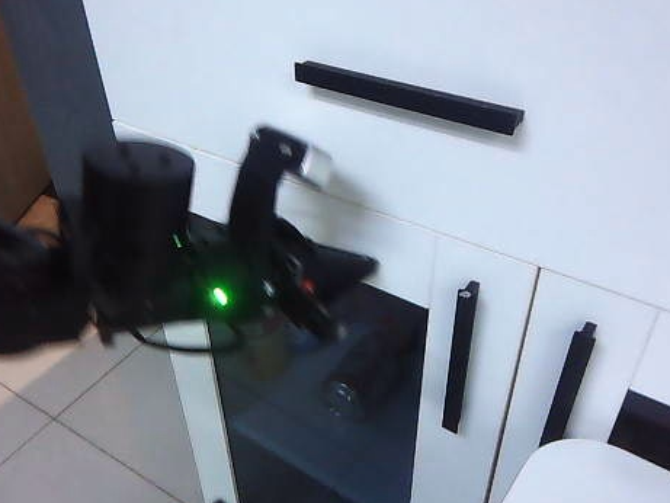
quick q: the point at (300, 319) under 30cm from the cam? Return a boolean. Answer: False
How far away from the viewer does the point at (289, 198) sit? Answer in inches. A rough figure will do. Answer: 20in.
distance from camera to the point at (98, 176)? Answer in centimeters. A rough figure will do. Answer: 34cm.
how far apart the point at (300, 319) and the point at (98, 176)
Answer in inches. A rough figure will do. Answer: 6in.
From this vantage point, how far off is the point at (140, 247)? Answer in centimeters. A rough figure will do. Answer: 36cm.
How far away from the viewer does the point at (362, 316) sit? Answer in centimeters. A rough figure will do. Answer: 56cm.
